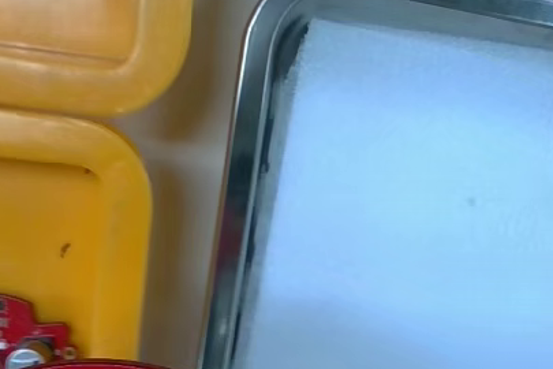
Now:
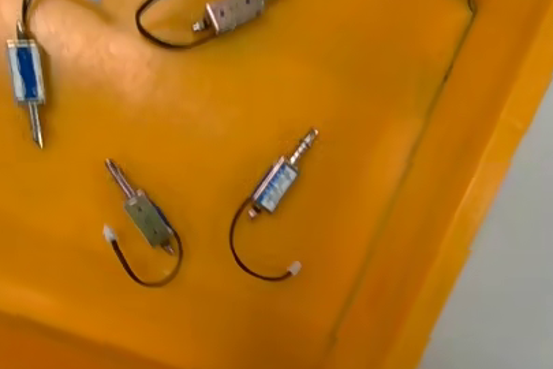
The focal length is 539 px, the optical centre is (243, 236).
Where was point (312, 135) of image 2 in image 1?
out of view
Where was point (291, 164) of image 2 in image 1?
out of view
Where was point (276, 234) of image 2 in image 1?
out of view
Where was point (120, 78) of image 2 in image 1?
out of view
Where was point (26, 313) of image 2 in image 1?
out of view
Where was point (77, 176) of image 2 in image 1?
out of view
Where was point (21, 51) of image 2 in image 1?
out of view
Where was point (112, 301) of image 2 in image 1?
out of view
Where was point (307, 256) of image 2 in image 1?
out of view
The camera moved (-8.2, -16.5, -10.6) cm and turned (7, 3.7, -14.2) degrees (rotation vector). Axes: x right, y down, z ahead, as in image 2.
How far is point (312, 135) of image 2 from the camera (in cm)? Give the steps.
Match in image 1: out of view, so can't triangulate
Estimated depth ≈ 29.9 cm
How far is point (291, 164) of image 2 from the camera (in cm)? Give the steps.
Match in image 1: out of view, so can't triangulate
Estimated depth ≈ 29.5 cm
